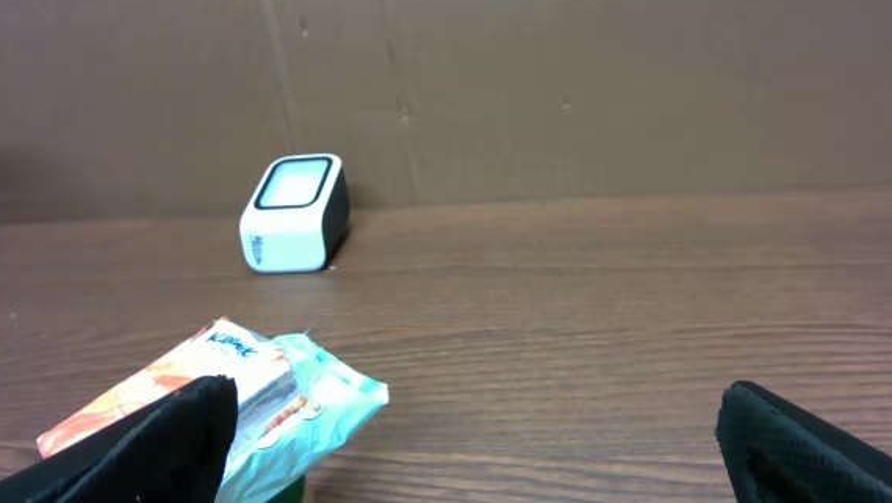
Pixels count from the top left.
Q: Along the gripper's pointing direction, how far is the fingertip plane from the soft green packet @ [349, 394]? In cm, please. Use a full sentence.
A: The remaining forward travel before the fingers are even with the soft green packet @ [349, 394] is 9 centimetres.
Q: Lateral shift needed to align the end effector with the soft green packet @ [349, 394]? In cm, please. Use a full sentence.
A: The left/right displacement of the soft green packet @ [349, 394] relative to the tool tip is 5 centimetres to the left.
